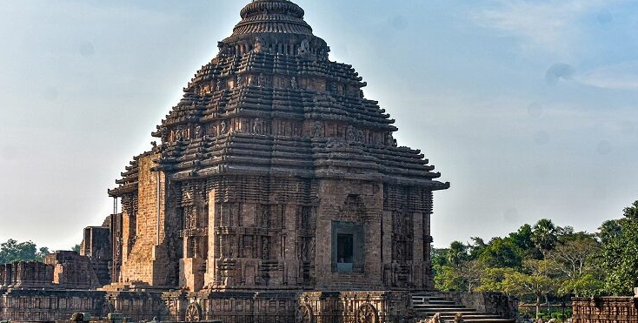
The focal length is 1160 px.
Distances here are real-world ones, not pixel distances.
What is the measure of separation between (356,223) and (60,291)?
15.7 meters

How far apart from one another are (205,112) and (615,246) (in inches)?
983

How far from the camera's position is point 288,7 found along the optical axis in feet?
219

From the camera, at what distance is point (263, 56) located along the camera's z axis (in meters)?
63.6

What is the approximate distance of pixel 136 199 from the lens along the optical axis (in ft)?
220

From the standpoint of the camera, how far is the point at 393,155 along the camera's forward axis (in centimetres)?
6373

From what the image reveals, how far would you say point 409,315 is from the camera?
52244 mm

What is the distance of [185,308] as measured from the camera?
2214 inches

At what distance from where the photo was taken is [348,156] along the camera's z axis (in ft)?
194

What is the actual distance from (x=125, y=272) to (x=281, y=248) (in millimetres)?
10838

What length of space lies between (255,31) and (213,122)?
21.5 ft

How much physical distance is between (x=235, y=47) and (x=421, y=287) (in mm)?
17318

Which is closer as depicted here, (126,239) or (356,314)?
(356,314)

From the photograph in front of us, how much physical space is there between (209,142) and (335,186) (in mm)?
7066

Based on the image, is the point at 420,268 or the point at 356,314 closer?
the point at 356,314

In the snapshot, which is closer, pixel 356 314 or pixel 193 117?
pixel 356 314

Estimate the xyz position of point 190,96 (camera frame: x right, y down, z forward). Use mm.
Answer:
(-7172, -3647, 65002)

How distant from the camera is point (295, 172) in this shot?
191 ft

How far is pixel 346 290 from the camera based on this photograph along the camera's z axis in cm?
5822

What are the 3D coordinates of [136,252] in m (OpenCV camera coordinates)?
(-9.99, 4.94, 63.38)

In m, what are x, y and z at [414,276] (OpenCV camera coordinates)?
(5.14, 6.20, 62.91)
